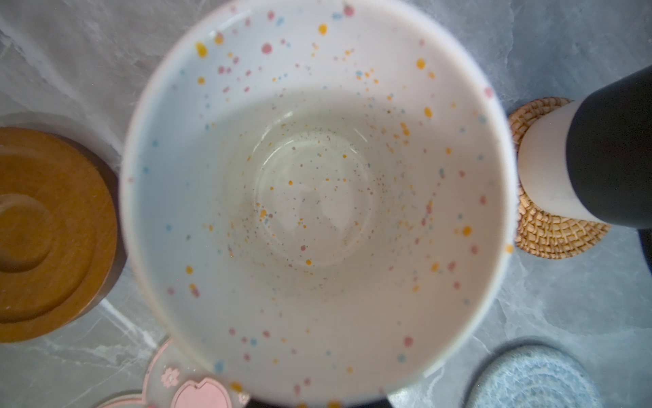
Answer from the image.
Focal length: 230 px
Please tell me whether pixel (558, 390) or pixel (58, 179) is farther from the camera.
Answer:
Pixel (558, 390).
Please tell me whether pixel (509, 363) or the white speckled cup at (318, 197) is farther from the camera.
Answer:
Pixel (509, 363).
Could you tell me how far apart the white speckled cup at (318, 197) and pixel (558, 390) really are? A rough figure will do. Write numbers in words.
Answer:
Eight inches.
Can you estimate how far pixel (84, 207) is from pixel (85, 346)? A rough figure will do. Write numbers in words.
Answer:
Three inches.
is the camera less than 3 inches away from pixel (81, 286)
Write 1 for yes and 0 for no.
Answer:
0
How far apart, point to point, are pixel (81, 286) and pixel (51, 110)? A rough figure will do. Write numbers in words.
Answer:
Four inches.
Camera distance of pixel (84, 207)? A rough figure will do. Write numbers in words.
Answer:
Five inches.
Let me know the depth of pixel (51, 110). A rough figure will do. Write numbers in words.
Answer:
Five inches.
